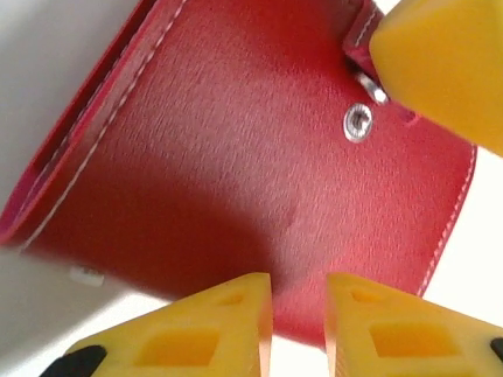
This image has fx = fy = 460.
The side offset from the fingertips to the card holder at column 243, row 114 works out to 0.4 in left.
